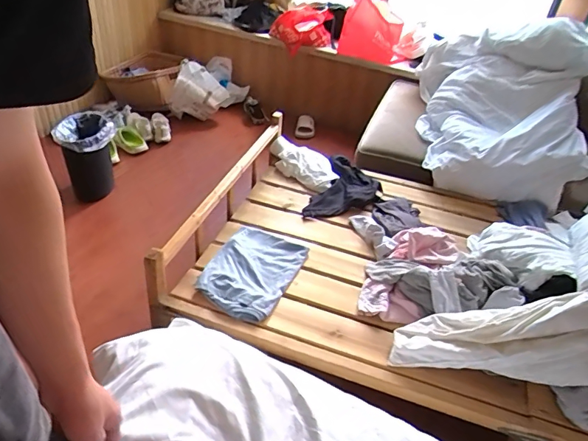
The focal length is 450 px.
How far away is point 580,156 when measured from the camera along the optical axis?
2184mm

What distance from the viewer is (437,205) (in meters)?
1.875

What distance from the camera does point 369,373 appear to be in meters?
1.140

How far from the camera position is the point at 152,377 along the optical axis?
2.653 ft

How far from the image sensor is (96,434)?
49.6 cm

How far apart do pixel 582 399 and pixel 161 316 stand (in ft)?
3.571

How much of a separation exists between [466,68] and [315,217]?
4.578 ft

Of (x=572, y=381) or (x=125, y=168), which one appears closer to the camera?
(x=572, y=381)

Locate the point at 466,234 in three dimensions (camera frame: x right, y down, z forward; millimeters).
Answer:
(641, 54, 1669)

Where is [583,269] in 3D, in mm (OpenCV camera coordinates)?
(807, 137, 1254)

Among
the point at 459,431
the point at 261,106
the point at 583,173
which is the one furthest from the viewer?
the point at 261,106

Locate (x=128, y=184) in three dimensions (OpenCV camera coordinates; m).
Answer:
(-0.850, -0.184, 2.316)

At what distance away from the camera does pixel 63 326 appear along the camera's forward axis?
1.491 ft

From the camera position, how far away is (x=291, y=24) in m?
2.667

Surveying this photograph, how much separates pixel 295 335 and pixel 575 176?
1.656 m

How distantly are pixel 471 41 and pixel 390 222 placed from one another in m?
1.360

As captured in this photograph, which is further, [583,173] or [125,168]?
[125,168]

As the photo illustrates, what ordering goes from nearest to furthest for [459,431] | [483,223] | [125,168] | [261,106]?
[459,431]
[483,223]
[125,168]
[261,106]

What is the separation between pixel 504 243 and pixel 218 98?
197.9 cm

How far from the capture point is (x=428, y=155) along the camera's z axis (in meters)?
1.986

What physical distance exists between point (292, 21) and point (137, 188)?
52.59 inches

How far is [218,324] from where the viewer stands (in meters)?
1.182

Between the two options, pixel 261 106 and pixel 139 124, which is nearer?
pixel 139 124
